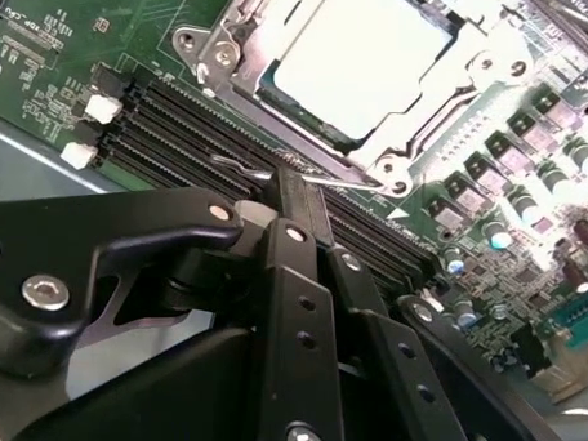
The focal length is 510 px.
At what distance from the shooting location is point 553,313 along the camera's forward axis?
0.238m

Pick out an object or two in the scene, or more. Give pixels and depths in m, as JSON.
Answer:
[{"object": "cpu", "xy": [360, 53], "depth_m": 0.162}]

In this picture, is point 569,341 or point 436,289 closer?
point 436,289

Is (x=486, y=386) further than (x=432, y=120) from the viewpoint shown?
No

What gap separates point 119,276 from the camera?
9.2cm

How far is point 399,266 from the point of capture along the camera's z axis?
218 millimetres

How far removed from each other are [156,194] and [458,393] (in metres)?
0.073

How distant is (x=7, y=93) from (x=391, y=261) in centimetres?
16.1

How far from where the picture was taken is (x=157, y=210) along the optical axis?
10.1cm

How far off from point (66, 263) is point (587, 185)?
19.3 cm

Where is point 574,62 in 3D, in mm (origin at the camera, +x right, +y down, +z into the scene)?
(91, -52, 175)

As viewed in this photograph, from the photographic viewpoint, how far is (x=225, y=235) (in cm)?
10.8

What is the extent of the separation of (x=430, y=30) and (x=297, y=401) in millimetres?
130

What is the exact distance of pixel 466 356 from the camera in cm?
11.0

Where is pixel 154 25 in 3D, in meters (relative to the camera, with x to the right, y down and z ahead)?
(-0.045, -0.063, 0.163)

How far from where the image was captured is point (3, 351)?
0.065 m

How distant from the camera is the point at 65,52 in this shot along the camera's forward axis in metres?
0.167

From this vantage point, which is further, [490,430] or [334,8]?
[334,8]
